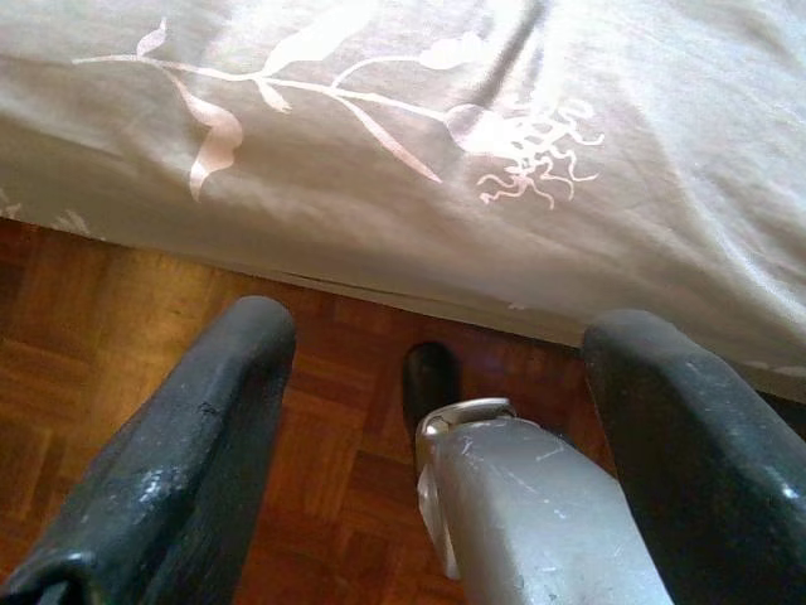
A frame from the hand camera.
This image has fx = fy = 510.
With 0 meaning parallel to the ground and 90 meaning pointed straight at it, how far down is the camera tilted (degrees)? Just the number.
87
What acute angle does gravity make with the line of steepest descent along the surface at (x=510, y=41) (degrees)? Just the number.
88
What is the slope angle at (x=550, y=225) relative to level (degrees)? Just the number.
26
